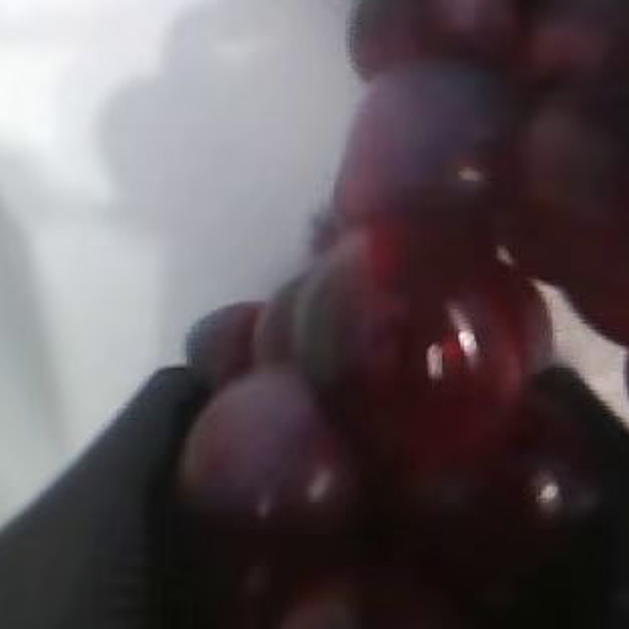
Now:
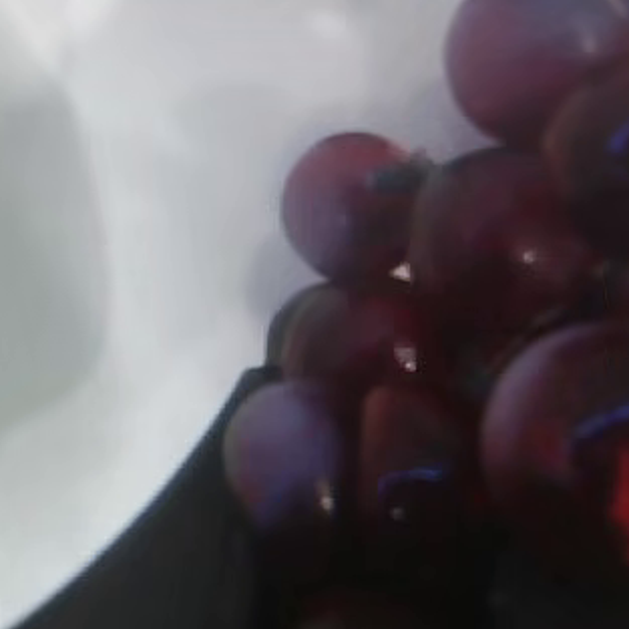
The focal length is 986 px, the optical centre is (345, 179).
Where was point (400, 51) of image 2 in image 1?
hidden
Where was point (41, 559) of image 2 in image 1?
out of view
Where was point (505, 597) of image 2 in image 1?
on the gripper
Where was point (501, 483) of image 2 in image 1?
on the gripper
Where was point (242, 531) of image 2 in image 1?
on the gripper
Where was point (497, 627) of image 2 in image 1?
on the gripper
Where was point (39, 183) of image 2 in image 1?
out of view
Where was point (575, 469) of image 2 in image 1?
on the gripper
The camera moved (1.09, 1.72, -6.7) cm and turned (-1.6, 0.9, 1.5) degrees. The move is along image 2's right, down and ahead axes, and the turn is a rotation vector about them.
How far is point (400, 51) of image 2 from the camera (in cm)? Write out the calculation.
Match in image 1: hidden, so can't triangulate
Depth by eye ≈ 21.1 cm
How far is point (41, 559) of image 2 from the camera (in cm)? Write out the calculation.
Match in image 1: out of view, so can't triangulate
Depth by eye ≈ 20.6 cm
